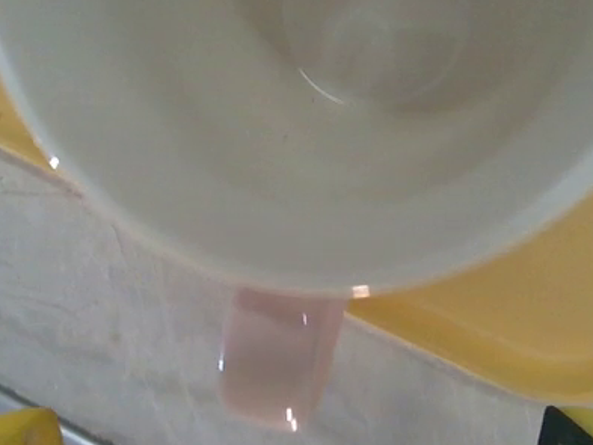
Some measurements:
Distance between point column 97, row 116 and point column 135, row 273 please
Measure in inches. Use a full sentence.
The distance from point column 97, row 116 to point column 135, row 273 is 4.6 inches.
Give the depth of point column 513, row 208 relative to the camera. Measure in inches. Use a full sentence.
The distance between the camera and point column 513, row 208 comes out to 2.5 inches.
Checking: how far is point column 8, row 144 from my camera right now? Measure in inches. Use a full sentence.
Point column 8, row 144 has a depth from the camera of 7.3 inches.
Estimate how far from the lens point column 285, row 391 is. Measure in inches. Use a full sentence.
The range from the camera to point column 285, row 391 is 3.5 inches.
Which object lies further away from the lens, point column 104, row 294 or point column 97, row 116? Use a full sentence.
Looking at point column 104, row 294 and point column 97, row 116, the one further back is point column 104, row 294.
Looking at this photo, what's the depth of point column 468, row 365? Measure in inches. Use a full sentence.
The distance between the camera and point column 468, row 365 comes out to 6.6 inches.
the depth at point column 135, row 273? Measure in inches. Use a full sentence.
Point column 135, row 273 has a depth from the camera of 7.6 inches.
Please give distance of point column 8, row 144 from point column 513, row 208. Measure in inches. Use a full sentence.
The actual distance between point column 8, row 144 and point column 513, row 208 is close to 6.6 inches.
